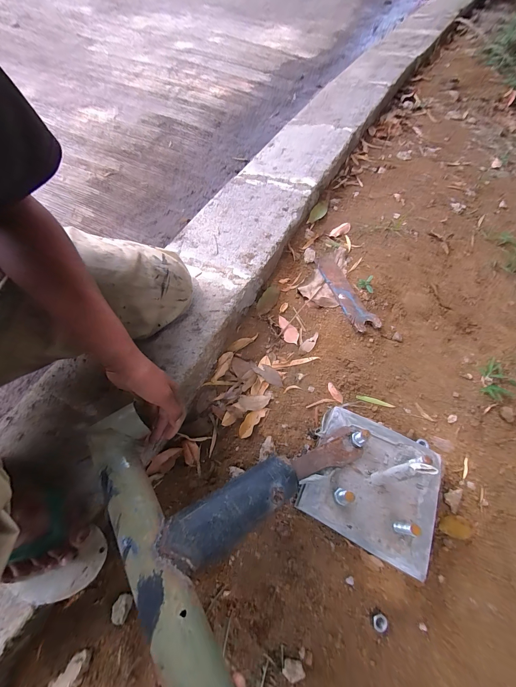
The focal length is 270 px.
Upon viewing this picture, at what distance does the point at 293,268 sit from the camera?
29.15 inches

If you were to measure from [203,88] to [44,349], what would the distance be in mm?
1384

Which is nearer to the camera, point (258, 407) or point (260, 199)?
point (258, 407)

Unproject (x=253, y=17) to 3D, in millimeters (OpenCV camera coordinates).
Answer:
(-28, -2095, 1747)

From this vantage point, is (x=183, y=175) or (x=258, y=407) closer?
(x=258, y=407)

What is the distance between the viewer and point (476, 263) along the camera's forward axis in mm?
772

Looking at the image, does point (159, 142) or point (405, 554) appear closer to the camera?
point (405, 554)

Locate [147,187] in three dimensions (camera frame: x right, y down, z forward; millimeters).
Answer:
(-367, -521, 908)

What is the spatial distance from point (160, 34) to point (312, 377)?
2066 millimetres

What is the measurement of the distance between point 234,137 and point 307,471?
120.0 centimetres

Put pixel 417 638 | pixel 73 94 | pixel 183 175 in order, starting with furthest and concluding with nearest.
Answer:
pixel 73 94 > pixel 183 175 > pixel 417 638

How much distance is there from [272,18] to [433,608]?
2.778 metres

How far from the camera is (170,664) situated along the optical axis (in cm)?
25.0

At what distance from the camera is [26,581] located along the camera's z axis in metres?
0.371

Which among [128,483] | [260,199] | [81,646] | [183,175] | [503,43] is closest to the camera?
[128,483]

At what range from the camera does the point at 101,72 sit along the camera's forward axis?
124.4 cm

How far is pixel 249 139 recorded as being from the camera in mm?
1061

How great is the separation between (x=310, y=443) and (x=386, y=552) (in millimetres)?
199

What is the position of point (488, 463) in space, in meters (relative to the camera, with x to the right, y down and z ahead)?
(0.470, 0.244, 0.557)

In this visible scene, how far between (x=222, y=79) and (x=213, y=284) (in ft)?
4.135

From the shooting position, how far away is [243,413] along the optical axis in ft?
1.957

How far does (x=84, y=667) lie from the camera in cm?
38.6

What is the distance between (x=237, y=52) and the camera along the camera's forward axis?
137.8 centimetres
